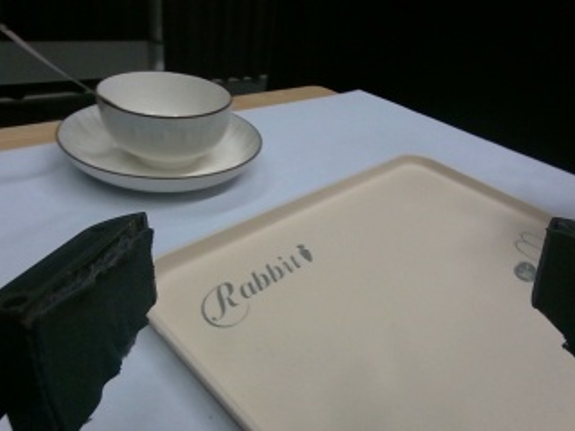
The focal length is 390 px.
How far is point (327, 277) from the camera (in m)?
0.281
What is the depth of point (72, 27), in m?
1.680
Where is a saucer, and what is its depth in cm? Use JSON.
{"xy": [94, 153], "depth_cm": 35.6}
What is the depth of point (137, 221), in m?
0.084
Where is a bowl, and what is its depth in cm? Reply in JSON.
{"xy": [146, 115], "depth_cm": 29.5}
